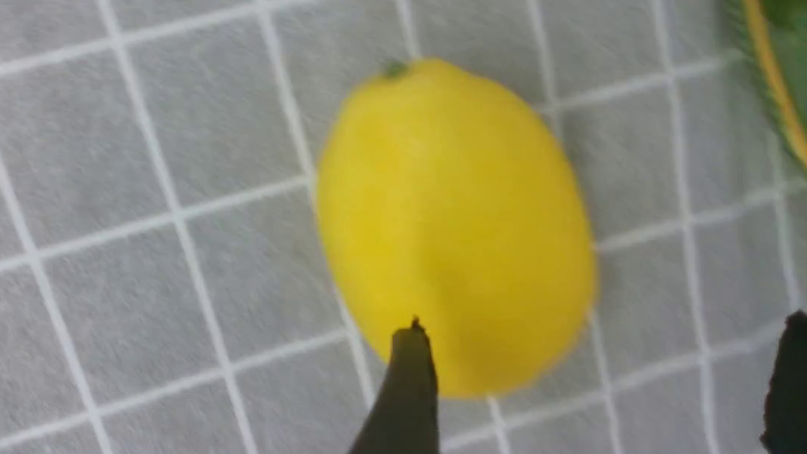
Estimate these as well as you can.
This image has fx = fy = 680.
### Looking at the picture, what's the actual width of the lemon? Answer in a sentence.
To fit around the lemon, the fingers should spread 6.2 cm.

